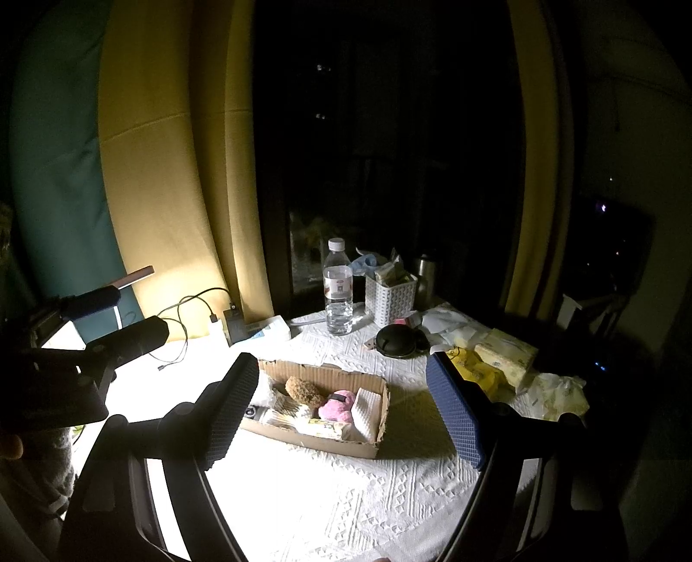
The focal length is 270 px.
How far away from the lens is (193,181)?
373 millimetres

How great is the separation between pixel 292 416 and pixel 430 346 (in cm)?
33.2

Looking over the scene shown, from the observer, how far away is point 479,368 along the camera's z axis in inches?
16.97

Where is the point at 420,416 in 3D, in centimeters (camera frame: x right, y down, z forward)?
(13.5, 23.1, 40.5)

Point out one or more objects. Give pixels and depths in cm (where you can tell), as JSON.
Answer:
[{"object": "shallow cardboard box", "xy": [311, 441], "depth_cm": 32.7}, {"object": "pink plush", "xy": [337, 406], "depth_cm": 37.3}, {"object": "water bottle", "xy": [338, 294]}, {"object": "white basket", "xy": [391, 298], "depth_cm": 59.9}, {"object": "black round case", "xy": [398, 341], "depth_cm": 53.0}, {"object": "brown plush", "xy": [302, 389], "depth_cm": 38.5}]

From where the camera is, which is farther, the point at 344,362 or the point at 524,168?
the point at 524,168

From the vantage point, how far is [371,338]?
587mm

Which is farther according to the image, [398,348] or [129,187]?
[398,348]

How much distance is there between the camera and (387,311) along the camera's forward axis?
612 millimetres

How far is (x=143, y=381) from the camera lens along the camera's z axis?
0.424m

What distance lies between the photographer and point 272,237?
590mm

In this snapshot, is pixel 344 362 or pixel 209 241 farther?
pixel 344 362

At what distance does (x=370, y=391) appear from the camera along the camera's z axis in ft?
1.390

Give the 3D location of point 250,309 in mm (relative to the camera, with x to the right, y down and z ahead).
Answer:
(-208, 61, 578)

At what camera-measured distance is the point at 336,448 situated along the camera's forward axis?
32.9 centimetres

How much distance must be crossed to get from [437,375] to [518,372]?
0.427 metres

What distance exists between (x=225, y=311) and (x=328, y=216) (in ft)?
1.113

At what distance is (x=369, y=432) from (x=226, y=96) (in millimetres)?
554
